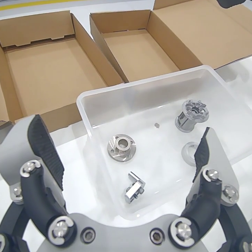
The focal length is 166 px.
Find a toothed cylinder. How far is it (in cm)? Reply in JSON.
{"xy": [191, 114], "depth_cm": 33.6}
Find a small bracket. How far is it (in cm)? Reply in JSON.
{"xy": [134, 191], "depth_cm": 27.6}
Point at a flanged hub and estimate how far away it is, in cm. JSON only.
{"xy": [122, 147], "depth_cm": 33.3}
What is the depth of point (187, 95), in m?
0.414
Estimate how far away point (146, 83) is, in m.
0.320
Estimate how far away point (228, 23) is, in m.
0.480
